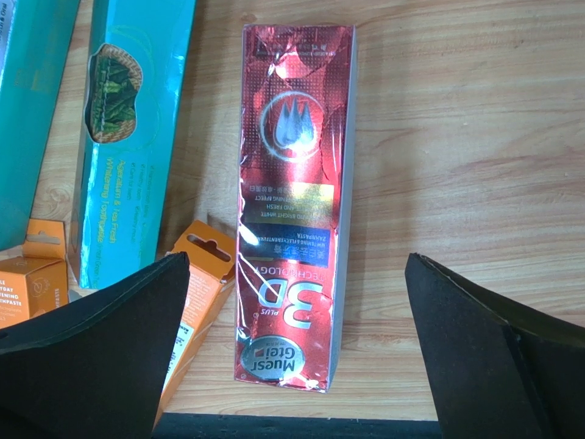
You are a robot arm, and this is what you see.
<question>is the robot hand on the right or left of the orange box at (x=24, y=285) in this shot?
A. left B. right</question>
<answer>B</answer>
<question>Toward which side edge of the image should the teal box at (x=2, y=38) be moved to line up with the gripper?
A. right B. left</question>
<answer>A</answer>
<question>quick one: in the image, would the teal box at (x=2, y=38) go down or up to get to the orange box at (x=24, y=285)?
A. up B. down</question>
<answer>B</answer>
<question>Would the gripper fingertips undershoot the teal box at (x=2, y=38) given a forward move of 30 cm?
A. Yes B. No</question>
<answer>B</answer>
